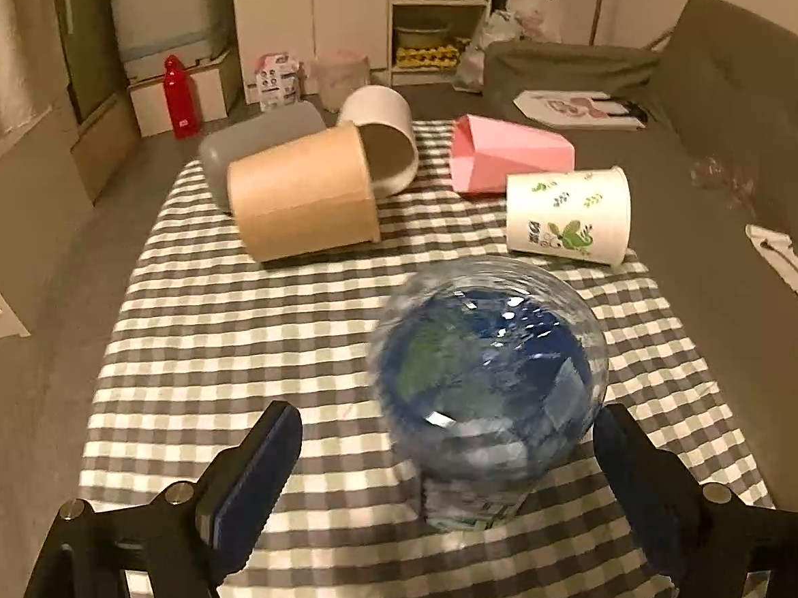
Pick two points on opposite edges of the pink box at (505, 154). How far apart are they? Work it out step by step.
True size ~ 10.5 cm
Opposite edges: (450, 154), (574, 154)
Size in the image = 574 - 450 = 124 px
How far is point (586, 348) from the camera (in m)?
0.113
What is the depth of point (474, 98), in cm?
180.0
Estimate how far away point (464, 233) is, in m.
0.313
